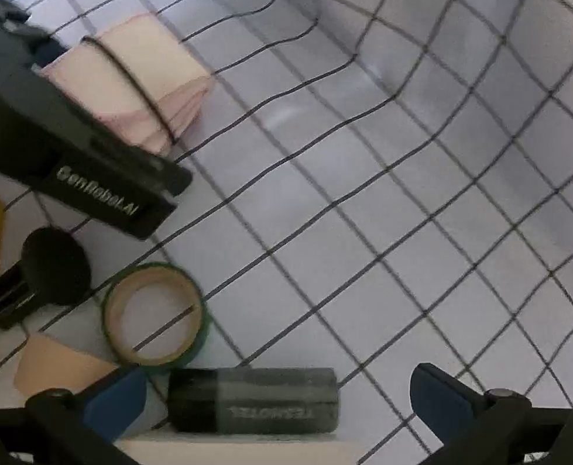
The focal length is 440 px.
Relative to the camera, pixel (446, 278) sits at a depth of 0.205 m.
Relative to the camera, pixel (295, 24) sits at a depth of 0.246 m.
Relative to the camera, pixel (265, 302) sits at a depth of 0.195 m.
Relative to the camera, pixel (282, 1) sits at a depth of 0.241 m.
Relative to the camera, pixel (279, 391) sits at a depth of 0.162 m.
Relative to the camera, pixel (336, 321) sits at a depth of 0.195 m.
